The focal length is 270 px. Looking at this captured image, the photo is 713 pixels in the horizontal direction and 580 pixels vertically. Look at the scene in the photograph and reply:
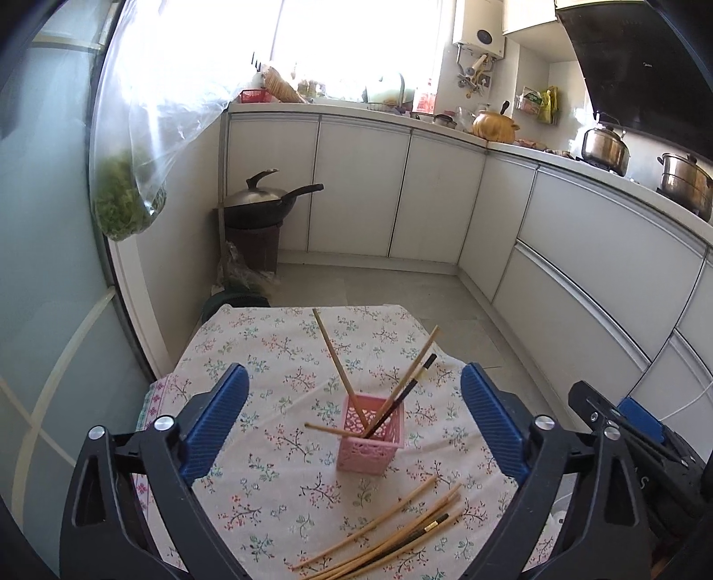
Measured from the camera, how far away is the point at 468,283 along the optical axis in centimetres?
136.4

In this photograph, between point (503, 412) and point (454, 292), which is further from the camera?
point (454, 292)

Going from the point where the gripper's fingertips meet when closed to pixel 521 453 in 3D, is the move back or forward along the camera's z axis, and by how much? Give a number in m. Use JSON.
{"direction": "back", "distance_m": 0.067}

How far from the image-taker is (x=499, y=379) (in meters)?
0.862

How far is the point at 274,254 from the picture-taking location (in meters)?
1.099

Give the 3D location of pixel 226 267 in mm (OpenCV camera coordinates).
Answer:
(-466, -85, 906)

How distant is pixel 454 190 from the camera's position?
1.212 meters

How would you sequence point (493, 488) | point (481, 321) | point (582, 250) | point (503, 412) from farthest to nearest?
point (481, 321), point (582, 250), point (493, 488), point (503, 412)

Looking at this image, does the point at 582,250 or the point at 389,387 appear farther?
the point at 582,250

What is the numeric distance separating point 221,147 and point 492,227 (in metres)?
1.126

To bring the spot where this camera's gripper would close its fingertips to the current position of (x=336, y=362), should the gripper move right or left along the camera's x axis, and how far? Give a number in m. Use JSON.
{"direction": "left", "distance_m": 0.024}

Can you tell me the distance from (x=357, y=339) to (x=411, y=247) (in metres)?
0.914

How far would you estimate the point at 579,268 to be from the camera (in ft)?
2.106

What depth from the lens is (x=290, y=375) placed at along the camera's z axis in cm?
45.5

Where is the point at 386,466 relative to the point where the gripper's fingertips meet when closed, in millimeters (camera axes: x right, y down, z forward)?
(39, 197, 180)

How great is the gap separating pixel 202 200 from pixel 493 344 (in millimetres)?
1271

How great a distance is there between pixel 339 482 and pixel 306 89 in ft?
6.083

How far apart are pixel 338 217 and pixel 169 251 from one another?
780 mm

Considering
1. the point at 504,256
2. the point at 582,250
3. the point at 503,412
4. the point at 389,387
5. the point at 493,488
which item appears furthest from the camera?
the point at 504,256

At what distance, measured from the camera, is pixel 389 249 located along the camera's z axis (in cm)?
136.5

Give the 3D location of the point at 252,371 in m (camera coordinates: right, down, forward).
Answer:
(-0.185, 0.142, 0.449)

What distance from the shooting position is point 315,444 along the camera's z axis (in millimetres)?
358

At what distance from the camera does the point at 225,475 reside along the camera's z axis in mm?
283

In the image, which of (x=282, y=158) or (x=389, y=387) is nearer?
(x=389, y=387)

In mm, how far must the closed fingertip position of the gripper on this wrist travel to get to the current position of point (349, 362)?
386

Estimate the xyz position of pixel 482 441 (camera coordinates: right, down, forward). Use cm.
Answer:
(21.1, 25.1, 37.7)

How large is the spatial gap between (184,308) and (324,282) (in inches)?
25.85
